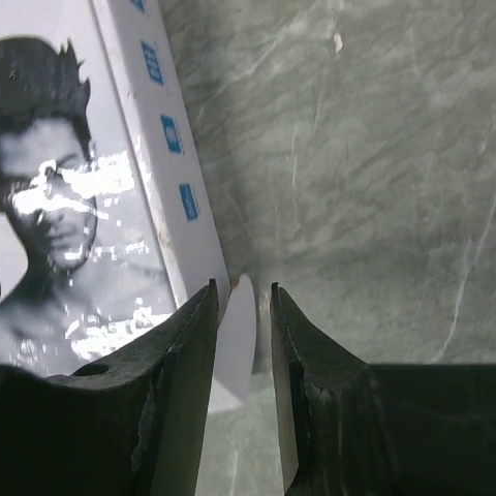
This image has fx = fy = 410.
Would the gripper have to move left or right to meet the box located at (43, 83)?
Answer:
Left.
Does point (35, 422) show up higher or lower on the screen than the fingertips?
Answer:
Lower.
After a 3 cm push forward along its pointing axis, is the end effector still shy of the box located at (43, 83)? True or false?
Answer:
True.
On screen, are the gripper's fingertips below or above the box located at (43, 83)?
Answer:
Below.
